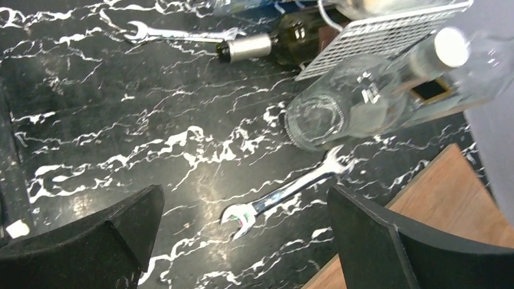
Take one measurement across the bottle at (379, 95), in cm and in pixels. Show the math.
Actual span: about 8.7 cm
Endpoints: (367, 55), (390, 130)
Apparent span = sqrt((390 - 367)^2 + (130 - 55)^2) = 78 px
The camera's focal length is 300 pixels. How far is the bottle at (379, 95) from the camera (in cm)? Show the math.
Depth = focal length * actual span / apparent span = 300 * 8.7 / 78 = 33.5 cm
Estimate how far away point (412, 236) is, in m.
0.078
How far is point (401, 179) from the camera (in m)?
0.486
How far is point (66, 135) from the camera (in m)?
0.360
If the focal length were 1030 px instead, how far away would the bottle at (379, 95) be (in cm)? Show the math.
Depth = focal length * actual span / apparent span = 1030 * 8.7 / 78 = 114.9 cm
